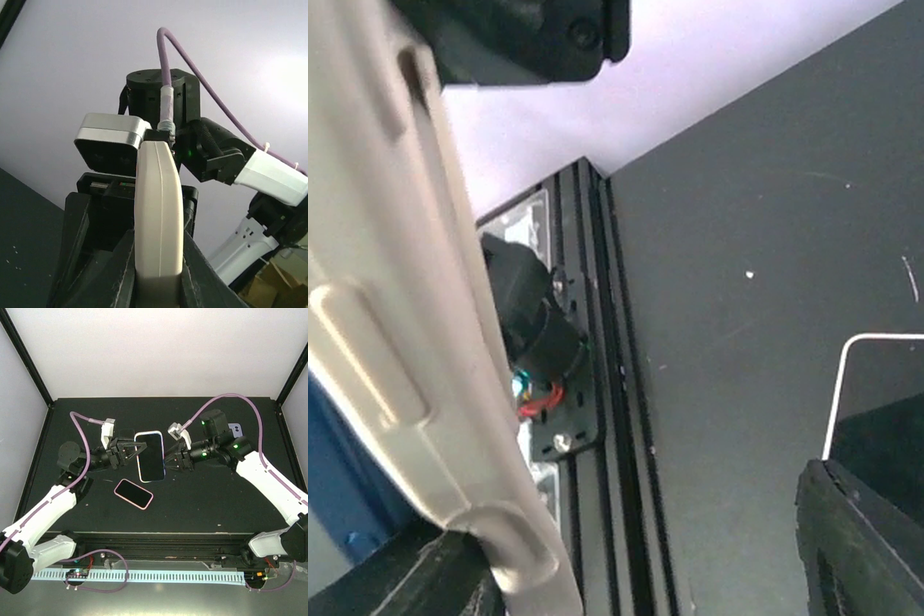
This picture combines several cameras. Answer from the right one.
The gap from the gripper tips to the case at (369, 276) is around 61 millimeters.
